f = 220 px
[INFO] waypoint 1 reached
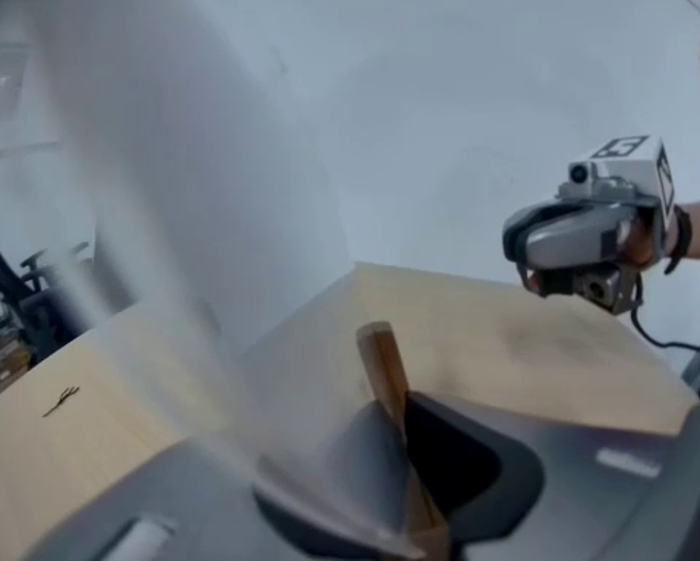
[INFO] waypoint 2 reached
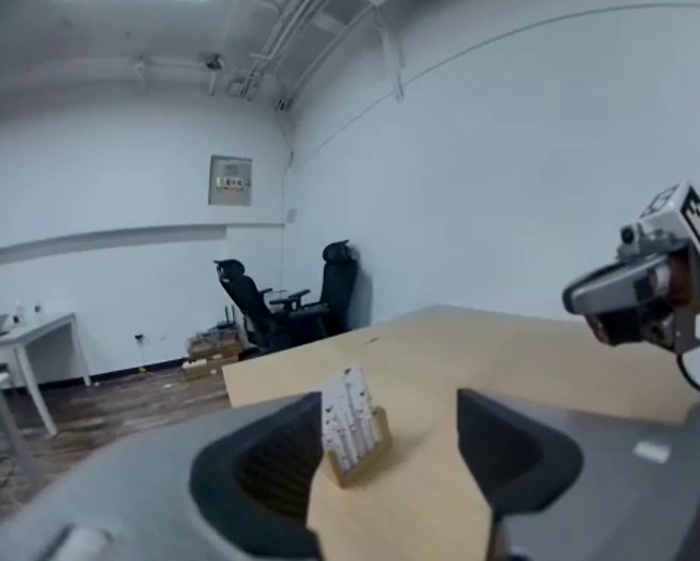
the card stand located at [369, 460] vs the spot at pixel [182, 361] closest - the card stand located at [369, 460]
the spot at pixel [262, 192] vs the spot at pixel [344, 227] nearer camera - the spot at pixel [344, 227]
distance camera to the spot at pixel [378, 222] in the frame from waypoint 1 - 0.536 metres
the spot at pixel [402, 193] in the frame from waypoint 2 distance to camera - 1.217 metres
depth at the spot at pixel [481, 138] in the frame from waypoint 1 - 0.395 metres
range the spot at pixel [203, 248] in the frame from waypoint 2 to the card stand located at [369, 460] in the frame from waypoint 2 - 2.524 metres
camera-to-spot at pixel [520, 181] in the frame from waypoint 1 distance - 0.396 metres
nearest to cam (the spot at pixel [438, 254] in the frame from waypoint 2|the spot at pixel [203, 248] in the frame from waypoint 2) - the spot at pixel [438, 254] in the frame from waypoint 2
